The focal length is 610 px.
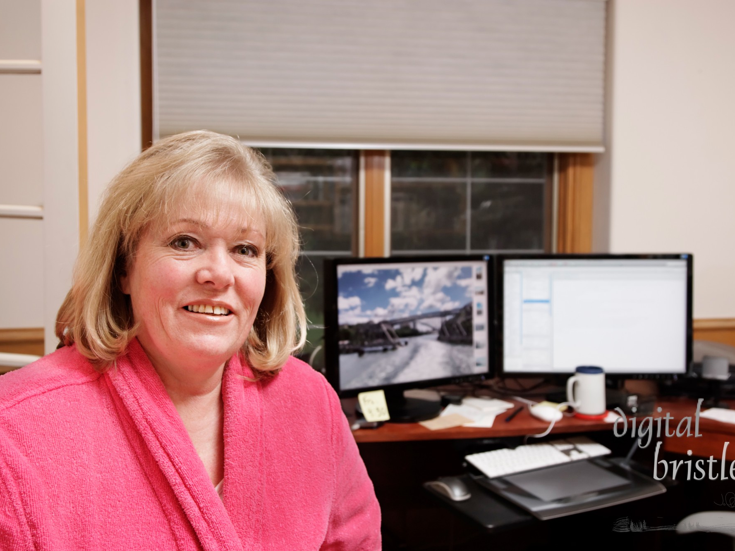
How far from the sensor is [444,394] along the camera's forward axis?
2043 mm

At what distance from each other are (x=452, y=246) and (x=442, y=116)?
1.82ft

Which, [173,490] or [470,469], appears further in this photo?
[470,469]

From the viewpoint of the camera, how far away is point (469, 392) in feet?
7.00

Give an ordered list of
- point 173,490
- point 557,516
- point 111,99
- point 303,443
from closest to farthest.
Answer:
point 173,490 → point 303,443 → point 557,516 → point 111,99

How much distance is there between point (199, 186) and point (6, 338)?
3.34ft

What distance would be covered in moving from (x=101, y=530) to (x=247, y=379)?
1.17ft

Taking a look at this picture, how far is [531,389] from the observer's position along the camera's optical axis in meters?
2.18

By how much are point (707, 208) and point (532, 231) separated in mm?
697

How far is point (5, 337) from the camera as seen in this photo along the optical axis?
5.35 feet

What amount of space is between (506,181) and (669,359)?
39.5 inches

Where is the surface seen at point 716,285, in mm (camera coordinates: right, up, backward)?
(1443, -43, -2525)

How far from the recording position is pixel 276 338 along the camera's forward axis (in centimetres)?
119

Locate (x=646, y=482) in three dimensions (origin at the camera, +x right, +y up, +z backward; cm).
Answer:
(72, -54, -158)

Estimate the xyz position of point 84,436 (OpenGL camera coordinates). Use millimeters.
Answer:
(-407, -233, -873)

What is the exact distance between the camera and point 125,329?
39.4 inches

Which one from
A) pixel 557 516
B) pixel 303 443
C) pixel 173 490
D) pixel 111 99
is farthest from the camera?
pixel 111 99

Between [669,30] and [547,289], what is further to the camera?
[669,30]

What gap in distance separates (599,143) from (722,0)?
749mm

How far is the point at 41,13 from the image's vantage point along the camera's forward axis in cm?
147

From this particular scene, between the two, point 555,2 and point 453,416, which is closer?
point 453,416

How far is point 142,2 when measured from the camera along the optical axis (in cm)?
224

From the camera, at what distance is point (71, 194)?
150 cm
